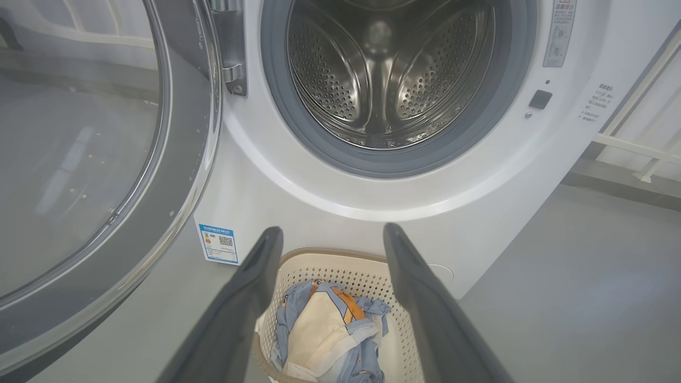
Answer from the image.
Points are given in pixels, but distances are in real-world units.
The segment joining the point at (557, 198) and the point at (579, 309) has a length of 591 millimetres.
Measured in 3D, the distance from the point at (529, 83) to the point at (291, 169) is 337 millimetres.
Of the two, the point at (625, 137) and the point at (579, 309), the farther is the point at (625, 137).
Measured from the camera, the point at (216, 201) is 441 millimetres away.
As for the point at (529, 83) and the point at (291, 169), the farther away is the point at (291, 169).
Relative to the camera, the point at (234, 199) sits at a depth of 434 millimetres.
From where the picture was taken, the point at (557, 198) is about 1063 millimetres away.
